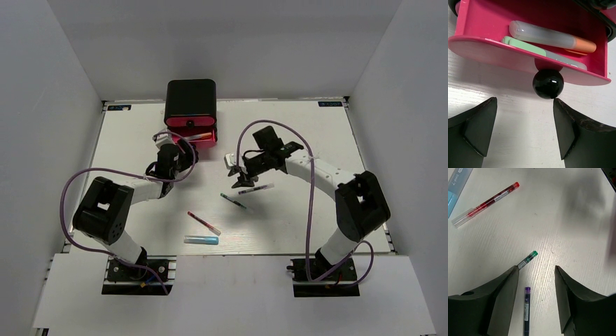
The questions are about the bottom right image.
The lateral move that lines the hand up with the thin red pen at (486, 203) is 9.8 centimetres to the left.
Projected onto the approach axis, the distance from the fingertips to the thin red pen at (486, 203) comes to 14.8 centimetres.
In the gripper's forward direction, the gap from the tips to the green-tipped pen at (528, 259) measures 7.2 centimetres.
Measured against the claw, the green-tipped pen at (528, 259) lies left.
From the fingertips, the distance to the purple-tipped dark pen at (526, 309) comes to 12.8 centimetres.
